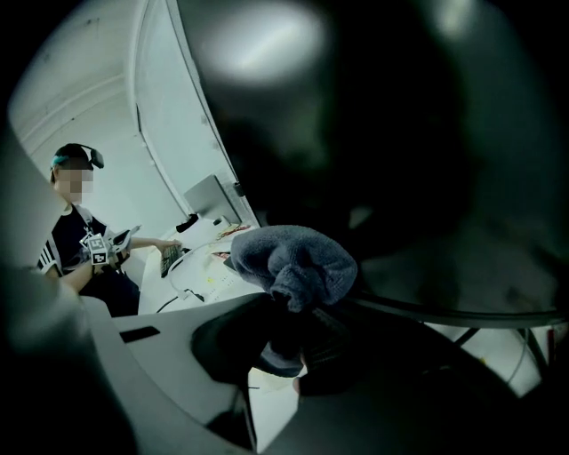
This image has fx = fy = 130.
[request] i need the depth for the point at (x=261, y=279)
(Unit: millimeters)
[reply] ~106 millimeters
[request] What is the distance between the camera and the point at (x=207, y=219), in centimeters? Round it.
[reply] ~94 centimeters
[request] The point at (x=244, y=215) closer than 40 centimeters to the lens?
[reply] no
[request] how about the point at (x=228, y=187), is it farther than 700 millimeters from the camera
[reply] no
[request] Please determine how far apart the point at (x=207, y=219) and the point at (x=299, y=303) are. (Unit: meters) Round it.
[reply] ~1.06 meters
